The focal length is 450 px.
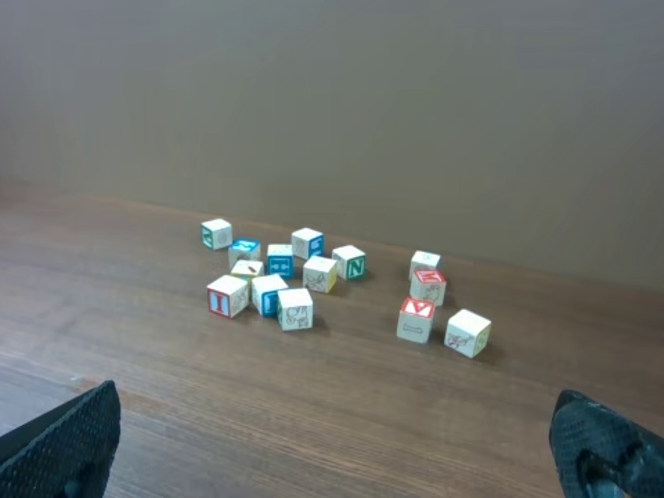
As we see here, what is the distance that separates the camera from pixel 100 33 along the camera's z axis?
0.654m

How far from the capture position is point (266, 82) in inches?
23.78

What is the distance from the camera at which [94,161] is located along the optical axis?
2.471ft

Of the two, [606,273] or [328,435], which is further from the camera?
[606,273]

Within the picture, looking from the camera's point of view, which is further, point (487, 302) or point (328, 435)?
point (487, 302)

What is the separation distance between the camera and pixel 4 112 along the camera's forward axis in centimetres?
77.4

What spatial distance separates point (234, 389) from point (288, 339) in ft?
0.260

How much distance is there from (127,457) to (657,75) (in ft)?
1.972

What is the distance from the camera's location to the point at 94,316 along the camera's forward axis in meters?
0.451

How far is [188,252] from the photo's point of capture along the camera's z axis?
1.926ft

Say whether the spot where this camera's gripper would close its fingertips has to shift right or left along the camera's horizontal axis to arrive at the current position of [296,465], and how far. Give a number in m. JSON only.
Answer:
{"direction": "left", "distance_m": 0.025}

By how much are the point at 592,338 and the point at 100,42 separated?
0.755 meters

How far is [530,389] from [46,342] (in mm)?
434

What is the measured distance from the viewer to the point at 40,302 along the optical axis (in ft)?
1.529

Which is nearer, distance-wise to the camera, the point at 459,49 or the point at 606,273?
the point at 459,49

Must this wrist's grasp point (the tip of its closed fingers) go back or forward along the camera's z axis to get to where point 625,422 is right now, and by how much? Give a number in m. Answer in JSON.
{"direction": "back", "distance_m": 0.021}

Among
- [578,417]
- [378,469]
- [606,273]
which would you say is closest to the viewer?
[578,417]

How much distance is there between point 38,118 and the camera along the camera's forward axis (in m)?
0.755

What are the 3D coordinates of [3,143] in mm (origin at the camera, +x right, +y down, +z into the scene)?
(-591, -190, 804)

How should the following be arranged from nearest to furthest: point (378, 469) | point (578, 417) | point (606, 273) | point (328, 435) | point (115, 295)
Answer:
point (578, 417) < point (378, 469) < point (328, 435) < point (115, 295) < point (606, 273)

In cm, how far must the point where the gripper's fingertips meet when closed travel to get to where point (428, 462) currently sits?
25.5

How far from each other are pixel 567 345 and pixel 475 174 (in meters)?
0.232

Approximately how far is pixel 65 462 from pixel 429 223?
0.568 metres

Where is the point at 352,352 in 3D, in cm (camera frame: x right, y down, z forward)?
(1.9, 9.6, 42.1)

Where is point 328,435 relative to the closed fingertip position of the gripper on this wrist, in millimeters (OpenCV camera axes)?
(-3, 103, 236)

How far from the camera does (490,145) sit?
54.6cm

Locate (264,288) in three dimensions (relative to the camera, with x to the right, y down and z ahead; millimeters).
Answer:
(-68, 40, 459)
